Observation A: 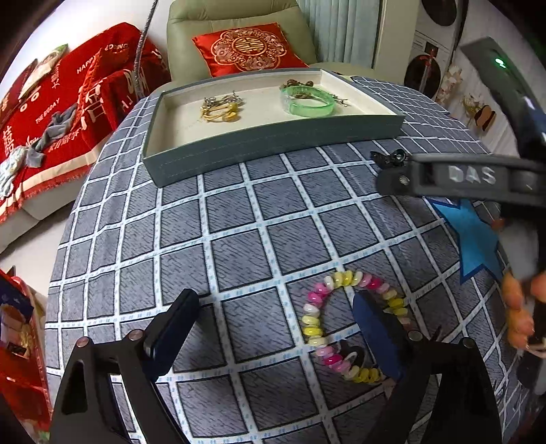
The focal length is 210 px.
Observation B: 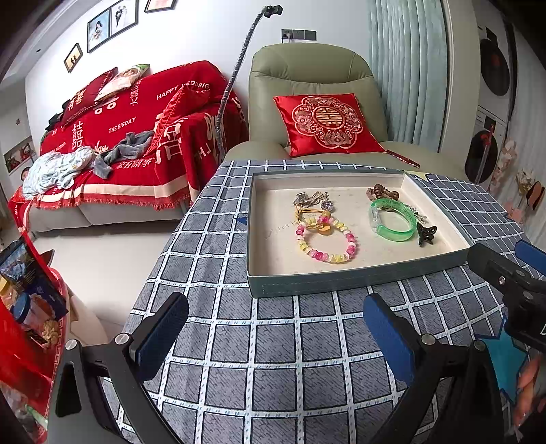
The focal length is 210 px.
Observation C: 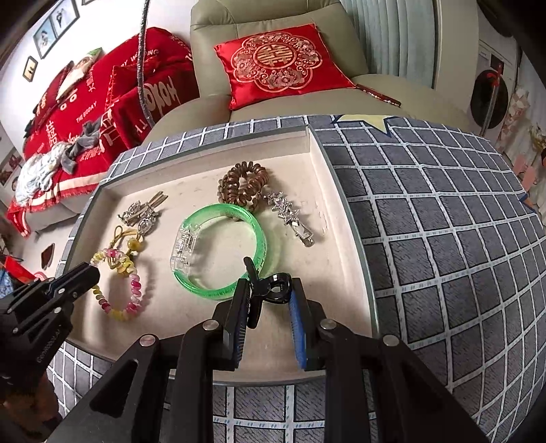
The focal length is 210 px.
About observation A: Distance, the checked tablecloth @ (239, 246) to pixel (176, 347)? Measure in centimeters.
7.6 centimeters.
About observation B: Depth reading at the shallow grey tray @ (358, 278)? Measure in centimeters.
18.8 centimeters.
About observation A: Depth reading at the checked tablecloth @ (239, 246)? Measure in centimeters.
13.8 centimeters.
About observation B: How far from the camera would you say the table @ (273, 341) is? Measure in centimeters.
16.5 centimeters.
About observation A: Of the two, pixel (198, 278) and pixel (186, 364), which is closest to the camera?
Pixel (186, 364).
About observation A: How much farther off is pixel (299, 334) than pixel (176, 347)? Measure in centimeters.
2.9 centimeters.
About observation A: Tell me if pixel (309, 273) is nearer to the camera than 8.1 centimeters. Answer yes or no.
No.
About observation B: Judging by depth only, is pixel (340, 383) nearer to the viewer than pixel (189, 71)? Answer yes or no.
Yes.
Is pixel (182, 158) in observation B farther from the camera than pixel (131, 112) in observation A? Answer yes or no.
Yes.
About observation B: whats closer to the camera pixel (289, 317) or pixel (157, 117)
Pixel (289, 317).
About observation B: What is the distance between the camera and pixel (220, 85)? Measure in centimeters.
113.2 centimeters.
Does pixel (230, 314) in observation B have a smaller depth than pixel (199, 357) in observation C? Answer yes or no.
No.
